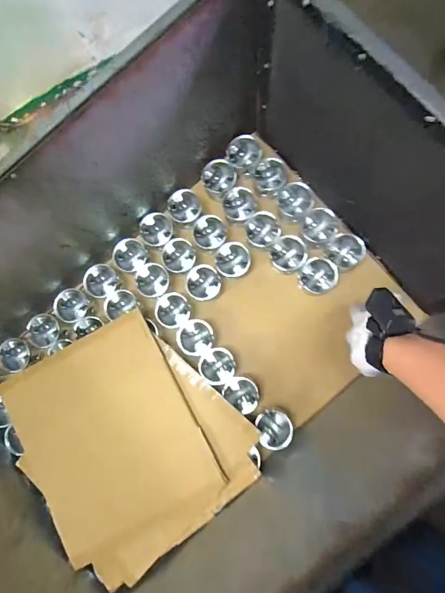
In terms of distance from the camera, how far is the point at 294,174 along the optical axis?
937mm

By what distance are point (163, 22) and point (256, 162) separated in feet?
1.436

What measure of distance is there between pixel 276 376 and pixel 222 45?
2.482 feet

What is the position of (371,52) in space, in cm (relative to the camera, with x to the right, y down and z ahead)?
(20.7, -34.0, 47.3)

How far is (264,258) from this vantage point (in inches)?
36.46

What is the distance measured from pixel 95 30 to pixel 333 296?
115.5 centimetres

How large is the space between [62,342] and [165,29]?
29.84 inches

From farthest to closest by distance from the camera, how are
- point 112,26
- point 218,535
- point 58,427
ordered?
point 112,26, point 58,427, point 218,535

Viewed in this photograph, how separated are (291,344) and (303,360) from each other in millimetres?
54

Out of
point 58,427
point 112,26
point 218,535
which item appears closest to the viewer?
point 218,535

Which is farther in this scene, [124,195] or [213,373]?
[213,373]

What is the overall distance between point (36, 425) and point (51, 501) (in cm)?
18.6

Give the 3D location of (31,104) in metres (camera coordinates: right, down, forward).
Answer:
(-0.698, -0.700, 1.240)

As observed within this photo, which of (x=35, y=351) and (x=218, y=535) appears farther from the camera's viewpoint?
(x=35, y=351)

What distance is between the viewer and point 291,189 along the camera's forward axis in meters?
0.901

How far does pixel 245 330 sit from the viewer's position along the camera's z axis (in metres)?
0.944

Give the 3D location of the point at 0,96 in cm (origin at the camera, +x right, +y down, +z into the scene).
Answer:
(-76.7, -69.2, 117.6)

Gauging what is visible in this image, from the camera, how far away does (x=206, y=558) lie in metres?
0.771

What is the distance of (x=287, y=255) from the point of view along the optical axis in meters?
0.902

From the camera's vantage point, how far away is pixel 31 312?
0.923 metres

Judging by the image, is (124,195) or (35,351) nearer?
(124,195)

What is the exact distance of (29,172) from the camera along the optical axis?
0.556 meters

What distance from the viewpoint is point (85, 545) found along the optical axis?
819 mm
